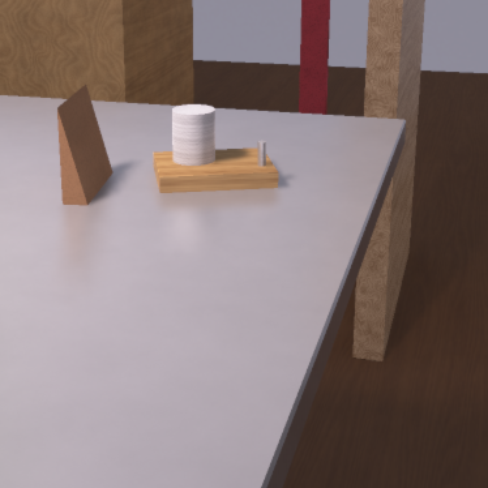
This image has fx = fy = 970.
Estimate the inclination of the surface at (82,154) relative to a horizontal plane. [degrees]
75 deg

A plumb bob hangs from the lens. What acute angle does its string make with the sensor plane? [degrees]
22 deg

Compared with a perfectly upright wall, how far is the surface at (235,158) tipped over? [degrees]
90 deg

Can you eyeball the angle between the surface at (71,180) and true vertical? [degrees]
1 deg

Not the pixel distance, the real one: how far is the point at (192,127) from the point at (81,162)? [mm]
108 millimeters

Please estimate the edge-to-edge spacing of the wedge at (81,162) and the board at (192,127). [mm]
39 millimeters

